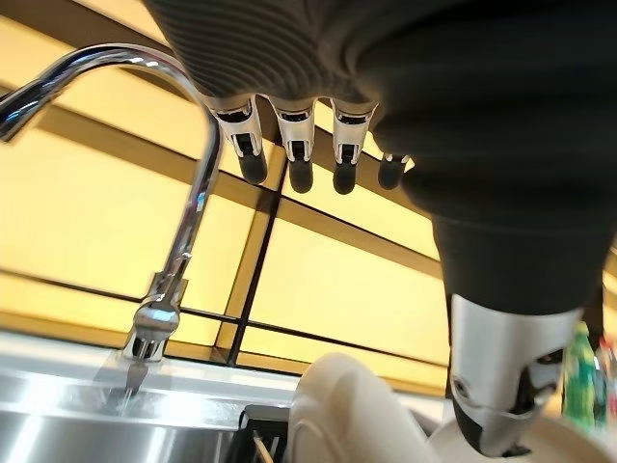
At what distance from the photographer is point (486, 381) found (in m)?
0.076

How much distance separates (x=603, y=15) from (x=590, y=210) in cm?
2.8

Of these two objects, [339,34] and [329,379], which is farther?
[329,379]

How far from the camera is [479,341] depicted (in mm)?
73

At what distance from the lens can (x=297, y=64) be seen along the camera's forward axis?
7.2 centimetres

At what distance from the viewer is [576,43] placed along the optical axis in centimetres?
4.1

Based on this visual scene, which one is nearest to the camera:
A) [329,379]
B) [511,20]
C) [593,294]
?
[511,20]

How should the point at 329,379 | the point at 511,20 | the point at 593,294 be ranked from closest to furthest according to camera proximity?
the point at 511,20
the point at 593,294
the point at 329,379

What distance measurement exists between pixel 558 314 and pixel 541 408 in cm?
3.0

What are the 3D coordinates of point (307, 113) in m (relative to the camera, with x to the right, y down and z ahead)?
(-0.004, -0.059, 0.132)

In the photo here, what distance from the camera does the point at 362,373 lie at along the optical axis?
6.89 inches

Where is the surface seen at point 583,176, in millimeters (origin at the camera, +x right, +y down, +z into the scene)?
(43, -12, 49)

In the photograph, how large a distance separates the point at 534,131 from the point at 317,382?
0.559 ft

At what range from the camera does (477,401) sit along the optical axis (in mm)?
81

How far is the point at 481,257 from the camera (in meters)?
0.063

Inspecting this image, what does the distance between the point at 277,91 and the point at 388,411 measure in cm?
15.2

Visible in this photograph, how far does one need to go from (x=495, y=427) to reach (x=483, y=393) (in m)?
0.012

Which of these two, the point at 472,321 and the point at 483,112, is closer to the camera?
the point at 483,112

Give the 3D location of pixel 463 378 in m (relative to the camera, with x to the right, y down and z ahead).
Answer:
(0.040, 0.035, 0.081)

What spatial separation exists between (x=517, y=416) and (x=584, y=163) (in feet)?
0.215

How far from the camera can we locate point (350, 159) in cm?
17.0

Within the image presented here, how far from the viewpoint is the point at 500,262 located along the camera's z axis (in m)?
0.062

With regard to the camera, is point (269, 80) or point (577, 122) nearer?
point (577, 122)
